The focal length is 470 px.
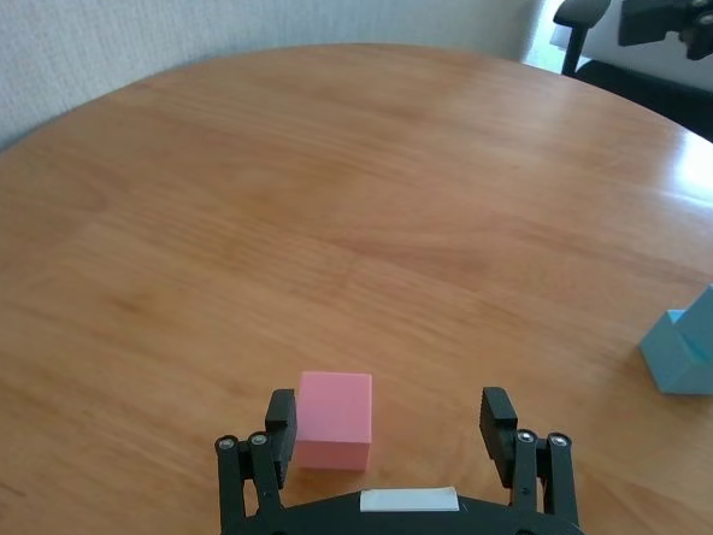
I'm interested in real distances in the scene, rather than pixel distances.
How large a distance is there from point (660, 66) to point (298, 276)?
1263 millimetres

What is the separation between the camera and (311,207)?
31.5 centimetres

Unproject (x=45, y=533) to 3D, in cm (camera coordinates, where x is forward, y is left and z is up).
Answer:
(18.1, 12.1, -10.3)

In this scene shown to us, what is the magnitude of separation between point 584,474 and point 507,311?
0.090 m

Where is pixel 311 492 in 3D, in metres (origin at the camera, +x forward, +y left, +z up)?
(0.195, 0.019, -0.094)

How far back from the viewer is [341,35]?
2.022ft

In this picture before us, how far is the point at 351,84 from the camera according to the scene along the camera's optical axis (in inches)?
16.91

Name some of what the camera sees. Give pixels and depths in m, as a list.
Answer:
- pink block (333, 419): 0.184 m
- dark chair (577, 7): 1.024 m

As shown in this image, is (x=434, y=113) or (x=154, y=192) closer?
(x=154, y=192)

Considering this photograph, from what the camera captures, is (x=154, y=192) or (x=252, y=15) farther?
(x=252, y=15)

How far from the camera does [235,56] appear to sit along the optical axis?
1.516 feet

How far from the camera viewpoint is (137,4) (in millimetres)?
393

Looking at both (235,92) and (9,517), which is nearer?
(9,517)

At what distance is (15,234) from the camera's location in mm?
291

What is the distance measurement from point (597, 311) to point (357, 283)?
137 mm

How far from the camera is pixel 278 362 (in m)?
0.236

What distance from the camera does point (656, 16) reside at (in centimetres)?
19.4

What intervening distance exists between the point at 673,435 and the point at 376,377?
0.462ft
